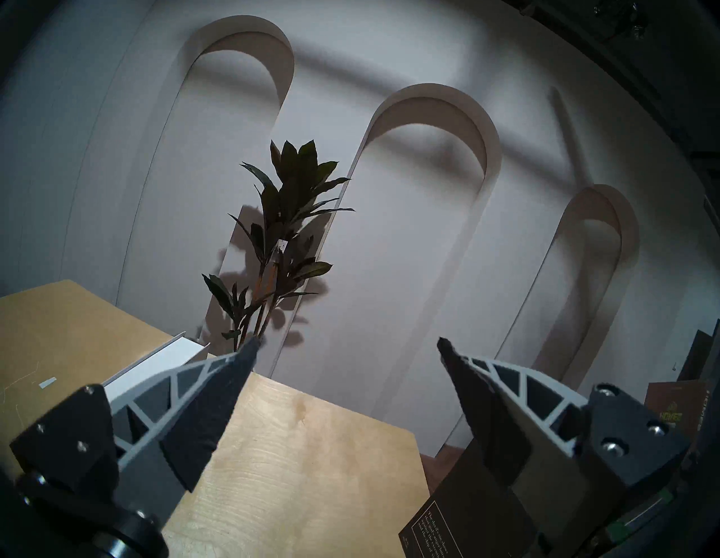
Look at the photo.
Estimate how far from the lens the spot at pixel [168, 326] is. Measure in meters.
Roughly 1.8 m from the viewpoint.
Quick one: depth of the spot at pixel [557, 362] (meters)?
Looks like 1.9 m.
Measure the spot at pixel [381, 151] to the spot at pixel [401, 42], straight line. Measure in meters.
That's roughly 0.6 m.
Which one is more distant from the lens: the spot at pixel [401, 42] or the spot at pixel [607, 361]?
The spot at pixel [607, 361] is more distant.
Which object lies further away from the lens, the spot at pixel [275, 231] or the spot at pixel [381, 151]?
That would be the spot at pixel [381, 151].
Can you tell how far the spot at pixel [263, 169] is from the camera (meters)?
Its depth is about 1.6 m.
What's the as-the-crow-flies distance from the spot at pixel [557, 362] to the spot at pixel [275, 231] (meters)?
Roughly 2.2 m in a straight line.
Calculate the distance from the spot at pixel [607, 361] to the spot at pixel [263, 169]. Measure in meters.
That's roughly 2.7 m.
